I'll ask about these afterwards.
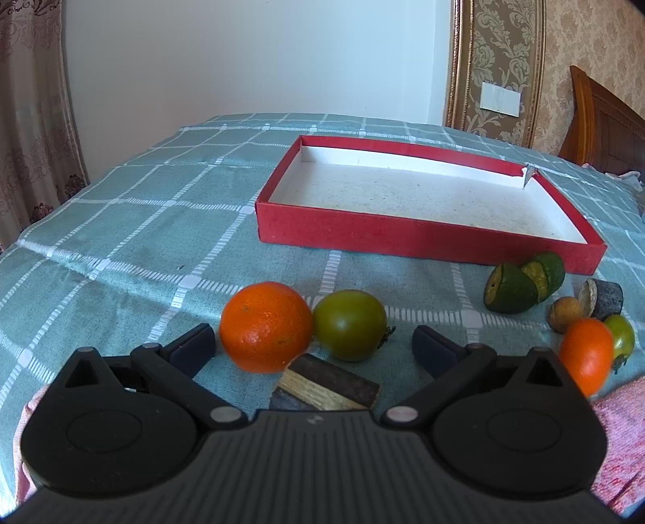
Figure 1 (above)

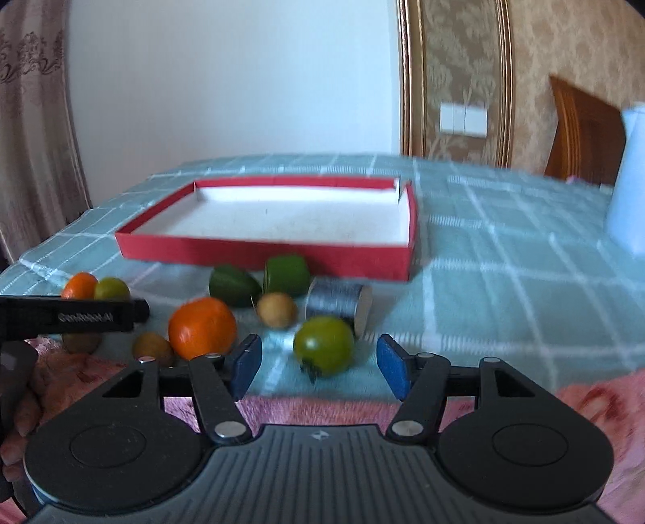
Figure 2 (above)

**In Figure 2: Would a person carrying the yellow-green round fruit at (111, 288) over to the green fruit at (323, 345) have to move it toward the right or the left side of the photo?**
Right.

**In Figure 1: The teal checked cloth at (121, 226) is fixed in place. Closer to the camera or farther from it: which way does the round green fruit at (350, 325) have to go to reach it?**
Farther.

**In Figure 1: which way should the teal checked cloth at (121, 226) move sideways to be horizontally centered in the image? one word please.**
Right.

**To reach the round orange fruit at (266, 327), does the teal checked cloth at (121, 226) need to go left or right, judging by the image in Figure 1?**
Right.

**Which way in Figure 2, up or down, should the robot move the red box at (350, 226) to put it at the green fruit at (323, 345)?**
Down.

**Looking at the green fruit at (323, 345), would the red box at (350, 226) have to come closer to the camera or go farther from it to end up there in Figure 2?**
Closer.

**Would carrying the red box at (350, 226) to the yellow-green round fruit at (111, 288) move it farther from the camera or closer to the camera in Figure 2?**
Closer.

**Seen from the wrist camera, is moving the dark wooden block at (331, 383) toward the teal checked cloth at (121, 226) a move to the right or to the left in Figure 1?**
Left.

